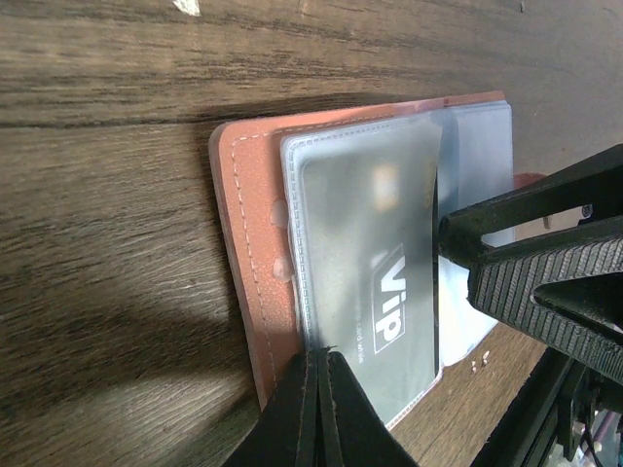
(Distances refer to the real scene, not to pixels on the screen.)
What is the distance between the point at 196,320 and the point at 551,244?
8.7 cm

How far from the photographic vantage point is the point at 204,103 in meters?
0.076

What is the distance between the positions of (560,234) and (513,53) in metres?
0.136

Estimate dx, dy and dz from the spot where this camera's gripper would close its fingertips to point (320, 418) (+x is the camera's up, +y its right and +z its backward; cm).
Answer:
(0.1, 0.0, 2.5)

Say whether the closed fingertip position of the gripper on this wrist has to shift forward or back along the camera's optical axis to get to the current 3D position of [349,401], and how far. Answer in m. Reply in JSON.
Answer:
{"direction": "back", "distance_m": 0.027}

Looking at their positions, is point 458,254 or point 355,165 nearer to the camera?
point 355,165

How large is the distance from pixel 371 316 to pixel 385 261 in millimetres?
16

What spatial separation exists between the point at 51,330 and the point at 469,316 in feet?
0.465

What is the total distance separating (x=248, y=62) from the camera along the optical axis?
3.26 inches

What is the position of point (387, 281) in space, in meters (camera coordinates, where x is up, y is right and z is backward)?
(-0.013, 0.021, -0.110)

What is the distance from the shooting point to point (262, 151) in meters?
0.079

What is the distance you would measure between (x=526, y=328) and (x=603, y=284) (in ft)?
0.106

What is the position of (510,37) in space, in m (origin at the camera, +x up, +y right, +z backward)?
(0.098, 0.096, -0.186)

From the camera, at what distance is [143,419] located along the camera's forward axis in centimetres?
7.2

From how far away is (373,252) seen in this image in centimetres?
10.3

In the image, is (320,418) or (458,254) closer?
(320,418)

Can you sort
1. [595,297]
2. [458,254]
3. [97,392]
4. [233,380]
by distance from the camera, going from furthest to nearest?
[458,254], [595,297], [233,380], [97,392]

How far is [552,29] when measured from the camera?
0.757 feet

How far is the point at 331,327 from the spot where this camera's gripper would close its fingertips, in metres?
0.013

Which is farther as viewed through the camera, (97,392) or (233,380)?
(233,380)

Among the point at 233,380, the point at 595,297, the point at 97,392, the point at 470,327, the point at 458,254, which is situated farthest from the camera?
the point at 470,327

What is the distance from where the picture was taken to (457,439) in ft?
0.588

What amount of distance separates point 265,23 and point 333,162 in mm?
35

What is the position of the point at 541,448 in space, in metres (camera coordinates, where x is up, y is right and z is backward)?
(-0.162, 0.174, -0.289)

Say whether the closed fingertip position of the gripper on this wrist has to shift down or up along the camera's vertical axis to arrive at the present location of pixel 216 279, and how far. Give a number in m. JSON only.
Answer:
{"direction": "up", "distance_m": 0.026}

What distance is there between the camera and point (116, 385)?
0.225 feet

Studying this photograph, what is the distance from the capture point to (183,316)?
0.252 ft
